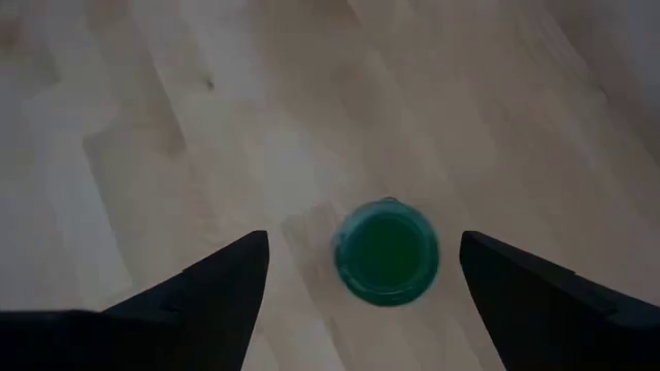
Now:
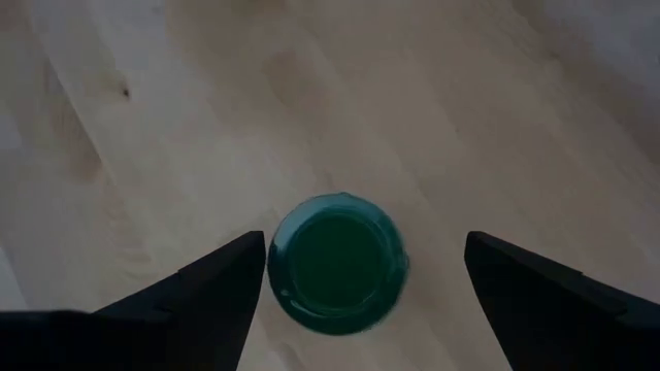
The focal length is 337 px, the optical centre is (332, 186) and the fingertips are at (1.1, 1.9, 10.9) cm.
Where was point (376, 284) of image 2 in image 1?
[415, 272]
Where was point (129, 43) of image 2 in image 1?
[216, 42]
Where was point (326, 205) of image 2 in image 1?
[379, 208]
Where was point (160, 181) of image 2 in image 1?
[233, 165]
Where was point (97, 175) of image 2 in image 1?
[182, 153]
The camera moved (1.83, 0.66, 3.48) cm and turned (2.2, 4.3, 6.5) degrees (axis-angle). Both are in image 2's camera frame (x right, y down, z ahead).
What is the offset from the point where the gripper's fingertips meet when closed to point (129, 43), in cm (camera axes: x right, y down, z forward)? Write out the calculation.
Match in image 1: (216, 42)
Lens distortion: small
With the camera's turn undone = (216, 42) rotated by (-2.2, -4.3, -6.5) degrees = (174, 68)
Parallax in x = 174 - 129 = 45 px
Pixels from centre = 174 - 332 = -158 px
Depth = (focal length × move right - pixels from centre × move ahead) / parallax = (337 × 1.83 - (-158) × 3.48) / 45 = (616.71 - (-549.84)) / 45 = 1166.55 / 45 = 25.9 cm
Right of the camera ≈ -15.8 cm
Down from the camera ≈ -11.2 cm
Offset = (right, down, depth) - fingertips = (-15.8, -11.2, 25.9) - (1.1, 1.9, 10.9) = (-16.9, -13.1, 15.0) cm
Would closing now pinch that exact spot? no
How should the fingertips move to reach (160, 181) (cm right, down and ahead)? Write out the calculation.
Match in image 1: (233, 165)
Lens distortion: small
With the camera's turn undone = (233, 165) rotated by (-2.2, -4.3, -6.5) degrees = (204, 191)
Parallax in x = 204 - 160 = 44 px
Pixels from centre = 204 - 332 = -128 px
Depth = (focal length × move right - pixels from centre × move ahead) / parallax = (337 × 1.83 - (-128) × 3.48) / 44 = (616.71 - (-445.44)) / 44 = 1062.15 / 44 = 24.1 cm
Right of the camera = (x - centre x) × depth / focal length = (160 - 332) × 24.1 / 337 = -12.3 cm
Down from the camera = (y - centre y) × depth / focal length = (181 - 186) × 24.1 / 337 = -0.4 cm
Offset = (right, down, depth) - fingertips = (-12.3, -0.4, 24.1) - (1.1, 1.9, 10.9) = (-13.4, -2.3, 13.2) cm
Would closing now pinch that exact spot? no
